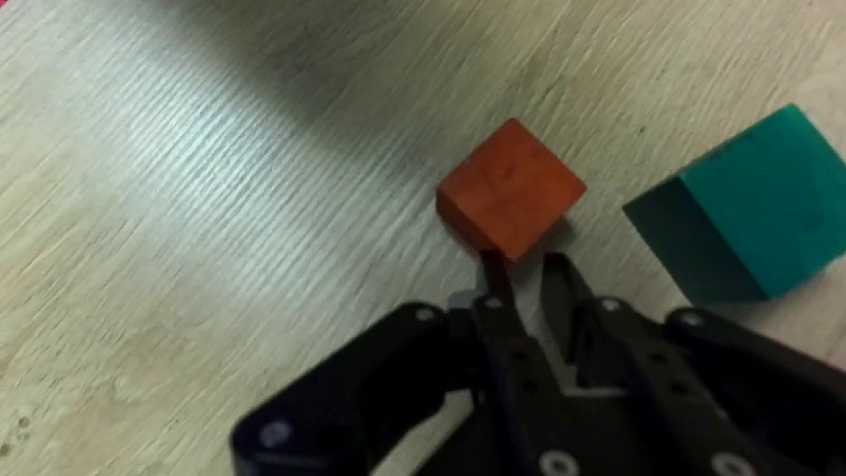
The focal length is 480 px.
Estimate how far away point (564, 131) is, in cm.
21.6
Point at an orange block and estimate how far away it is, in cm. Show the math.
Position in the image: (509, 192)
Endpoints: (469, 157), (544, 232)
Apparent span = √((544 - 469)² + (232 - 157)²) = 106 px
True span ≈ 3.7 cm
Depth = focal length × true span / apparent span = 480 × 3.7 / 106 = 16.8 cm
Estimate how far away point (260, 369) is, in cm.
19.7
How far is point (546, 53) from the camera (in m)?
0.22
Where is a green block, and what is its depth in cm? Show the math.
Position in the image: (738, 222)
Endpoints: (712, 151), (796, 285)
Apparent span = √((796 - 712)² + (285 - 151)²) = 158 px
True span ≈ 5.0 cm
Depth = focal length × true span / apparent span = 480 × 5.0 / 158 = 15.2 cm
